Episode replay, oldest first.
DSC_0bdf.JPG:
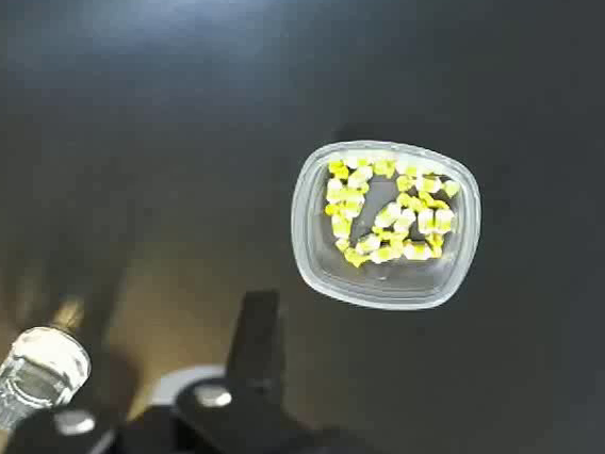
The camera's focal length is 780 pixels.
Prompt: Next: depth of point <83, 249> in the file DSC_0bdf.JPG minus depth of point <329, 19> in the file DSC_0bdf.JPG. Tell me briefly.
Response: 6.7 inches more distance.

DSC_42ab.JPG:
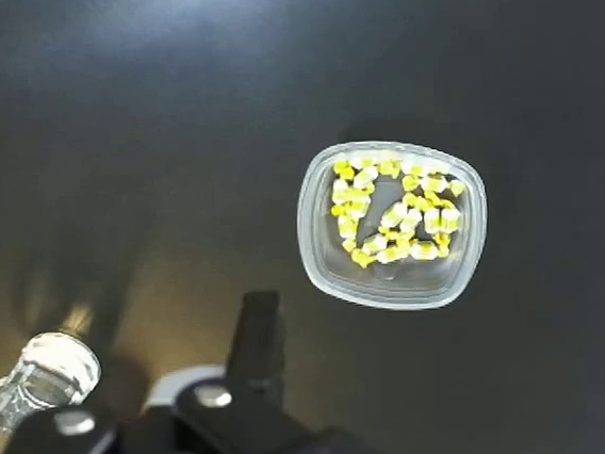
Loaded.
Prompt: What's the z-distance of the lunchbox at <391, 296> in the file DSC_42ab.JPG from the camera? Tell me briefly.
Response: 31.1 inches from the camera.

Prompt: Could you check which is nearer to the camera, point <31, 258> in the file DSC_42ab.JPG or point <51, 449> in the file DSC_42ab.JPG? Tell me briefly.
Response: Point <51, 449> in the file DSC_42ab.JPG.

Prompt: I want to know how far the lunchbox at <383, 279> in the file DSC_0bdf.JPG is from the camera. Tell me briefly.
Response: About 31.5 inches.

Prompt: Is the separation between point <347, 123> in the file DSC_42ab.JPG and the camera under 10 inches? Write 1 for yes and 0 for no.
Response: 0

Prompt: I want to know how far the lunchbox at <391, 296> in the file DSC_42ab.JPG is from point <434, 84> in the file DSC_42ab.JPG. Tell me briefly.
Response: Around 8.6 inches, point to point.

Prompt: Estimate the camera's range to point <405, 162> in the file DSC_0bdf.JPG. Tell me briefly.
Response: Point <405, 162> in the file DSC_0bdf.JPG sits about 28.2 inches away.

